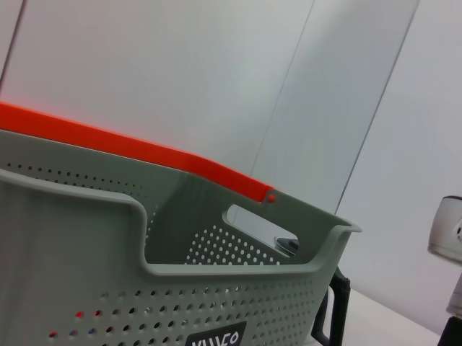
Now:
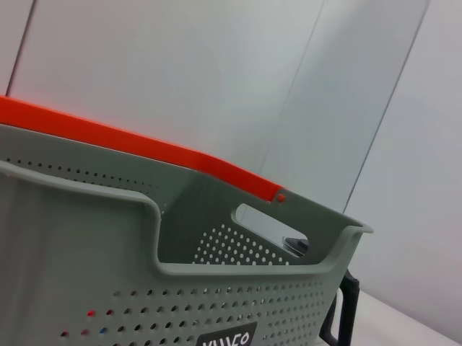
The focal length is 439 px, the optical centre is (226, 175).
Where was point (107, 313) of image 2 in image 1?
[96, 314]
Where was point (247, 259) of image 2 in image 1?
[239, 260]
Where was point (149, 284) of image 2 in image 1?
[137, 285]
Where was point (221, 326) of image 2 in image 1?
[211, 325]
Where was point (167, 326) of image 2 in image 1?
[155, 327]
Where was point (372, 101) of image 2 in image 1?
[362, 102]
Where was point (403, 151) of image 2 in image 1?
[394, 150]
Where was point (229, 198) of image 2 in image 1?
[220, 199]
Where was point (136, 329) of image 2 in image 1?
[124, 329]
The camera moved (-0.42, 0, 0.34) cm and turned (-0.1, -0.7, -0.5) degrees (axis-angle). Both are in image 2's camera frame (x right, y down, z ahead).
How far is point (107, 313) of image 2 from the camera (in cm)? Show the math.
In image 1: (96, 314)
Lens distortion: small
Without the rotation = (96, 314) rotated by (0.1, 0.7, 0.5) degrees = (101, 312)
Disparity in x = 101 − 107 = -6 px, too small to triangulate
Depth by eye ≈ 21.9 cm
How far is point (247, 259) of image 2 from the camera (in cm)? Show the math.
In image 1: (239, 260)
Lens distortion: small
Without the rotation = (239, 260) rotated by (0.1, 0.7, 0.5) degrees = (244, 259)
Disparity in x = 244 − 247 = -3 px, too small to triangulate
Depth by eye ≈ 51.0 cm
